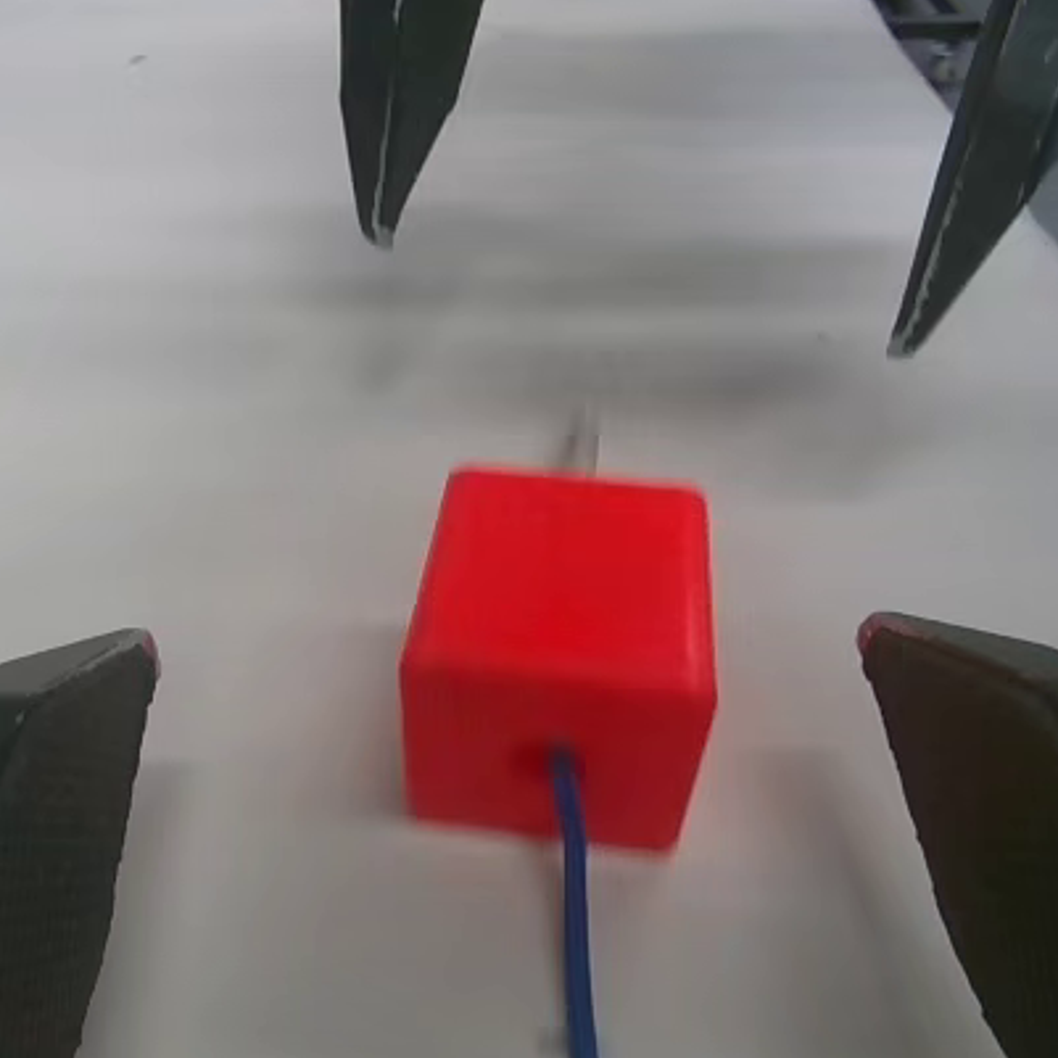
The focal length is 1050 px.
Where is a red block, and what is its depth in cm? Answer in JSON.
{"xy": [560, 621], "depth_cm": 10.0}
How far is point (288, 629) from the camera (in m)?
0.13
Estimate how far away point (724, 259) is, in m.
0.19
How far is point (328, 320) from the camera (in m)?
0.18
